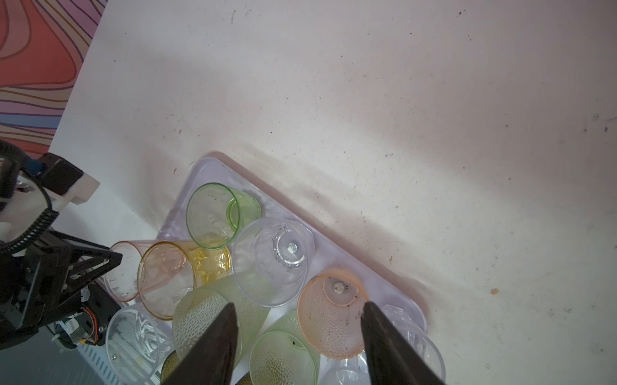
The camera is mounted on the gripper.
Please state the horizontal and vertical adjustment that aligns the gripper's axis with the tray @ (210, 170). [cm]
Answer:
14.4 cm to the left, then 3.9 cm down
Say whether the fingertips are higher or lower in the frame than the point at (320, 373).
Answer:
higher
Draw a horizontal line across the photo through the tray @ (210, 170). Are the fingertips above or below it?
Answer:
below
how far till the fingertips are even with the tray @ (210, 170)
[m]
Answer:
0.264 m
